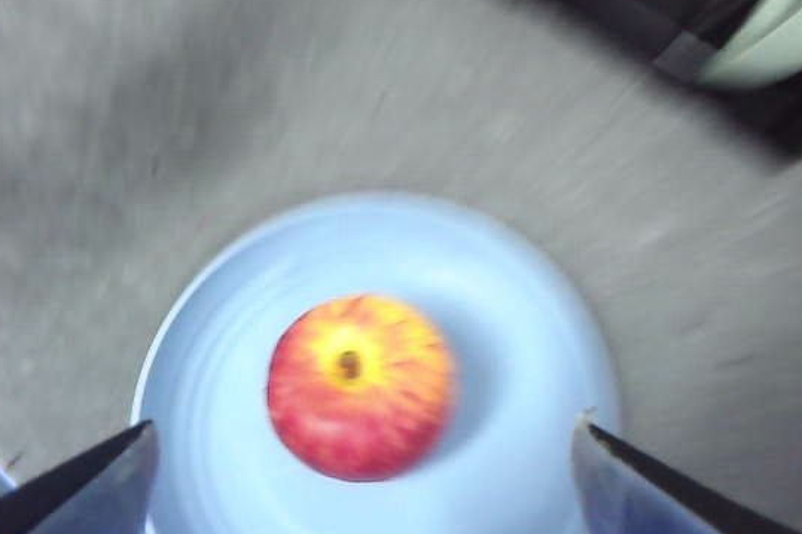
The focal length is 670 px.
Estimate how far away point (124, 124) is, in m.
0.369
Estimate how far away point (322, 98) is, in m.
0.366
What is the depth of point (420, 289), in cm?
32.4
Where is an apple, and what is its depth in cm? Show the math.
Pixel: (360, 385)
Edges: (267, 387), (454, 387)
Apparent size = 454 - 267 = 187 px
True size ~ 7.0 cm
Distance from the camera = focal length * true size / apparent size = 670 * 7.0 / 187 = 25.1 cm
